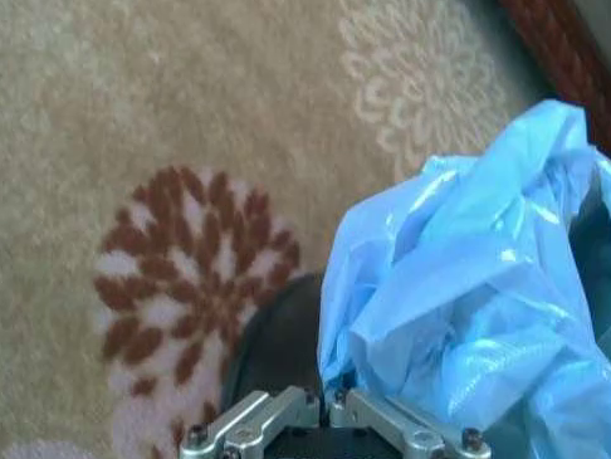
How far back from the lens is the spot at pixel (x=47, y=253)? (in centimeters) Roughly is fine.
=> Depth: 31 centimetres.
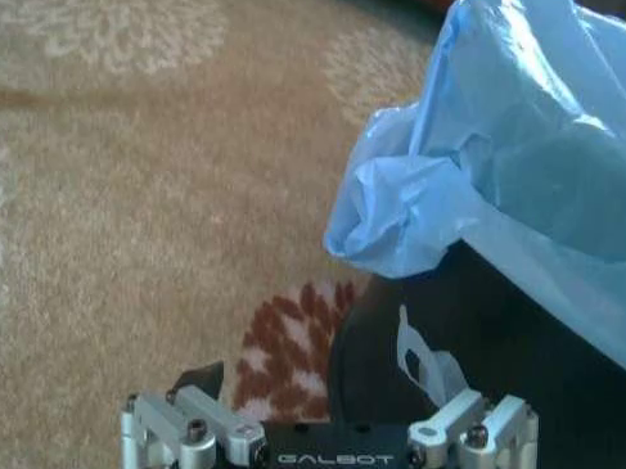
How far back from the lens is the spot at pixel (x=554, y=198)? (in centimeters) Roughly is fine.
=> Depth: 18 centimetres.
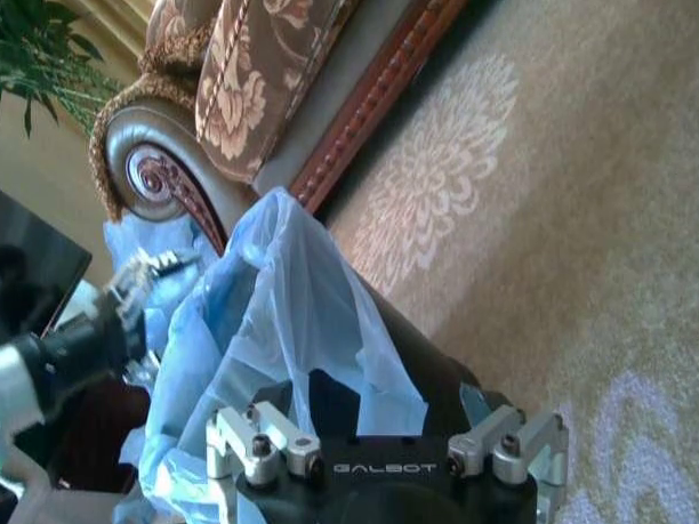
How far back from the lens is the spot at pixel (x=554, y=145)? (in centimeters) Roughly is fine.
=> Depth: 48 centimetres.
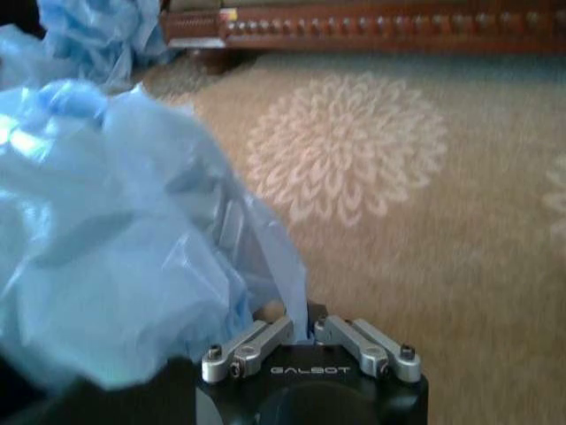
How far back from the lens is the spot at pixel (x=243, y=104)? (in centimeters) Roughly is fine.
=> Depth: 83 centimetres.
